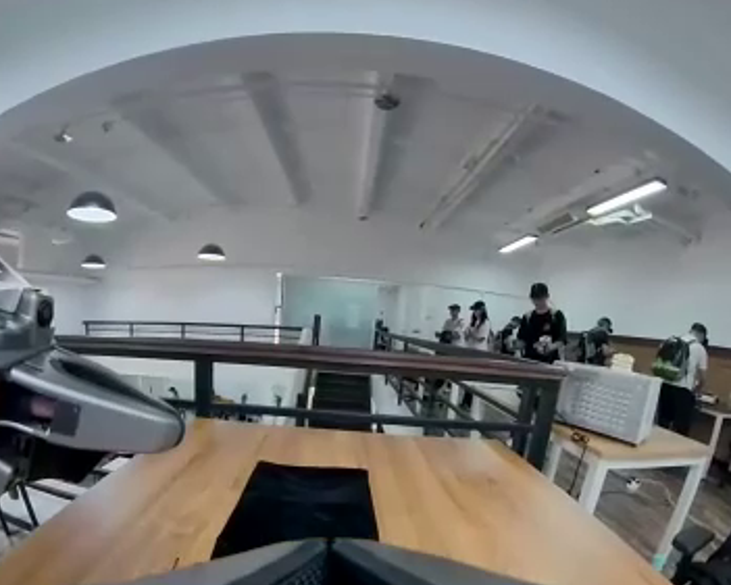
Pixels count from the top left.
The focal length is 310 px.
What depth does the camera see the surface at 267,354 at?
That's 98.8 cm.
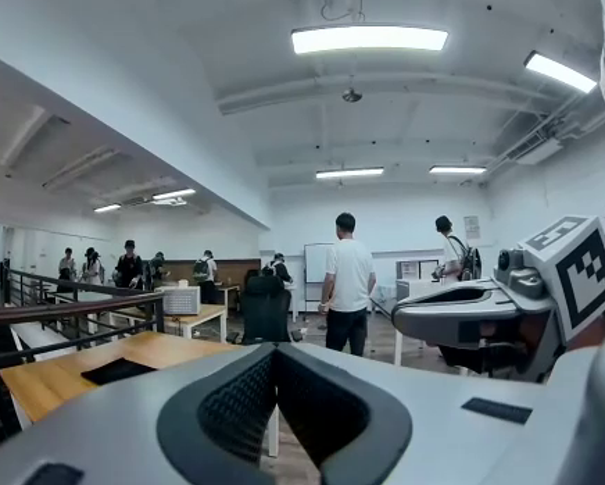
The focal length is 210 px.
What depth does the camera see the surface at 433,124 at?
That's 314.6 cm.
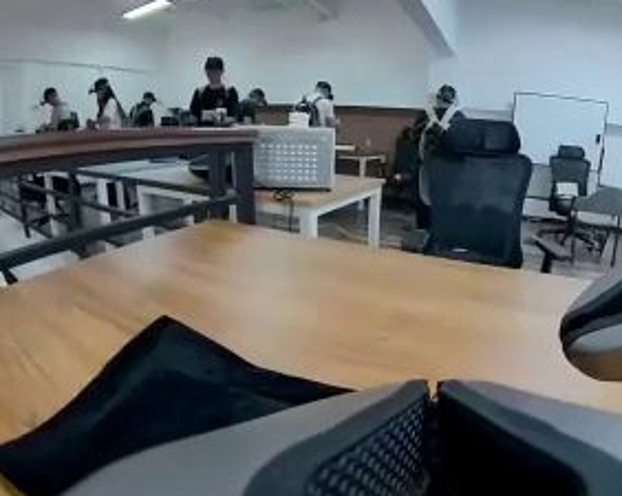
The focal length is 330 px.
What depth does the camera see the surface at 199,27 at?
That's 544.2 cm.
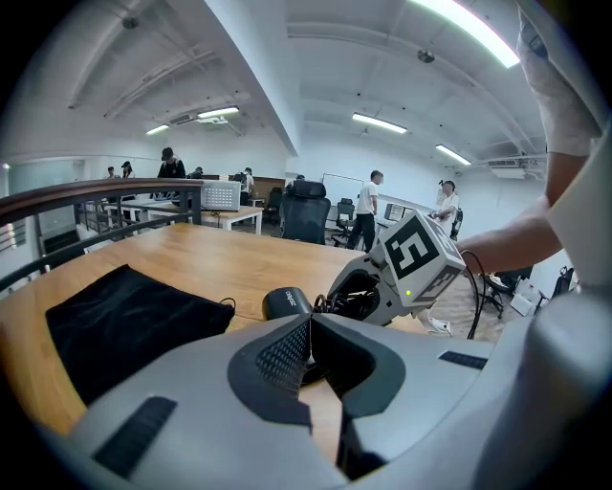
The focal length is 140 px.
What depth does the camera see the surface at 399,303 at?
That's 14.8 cm.
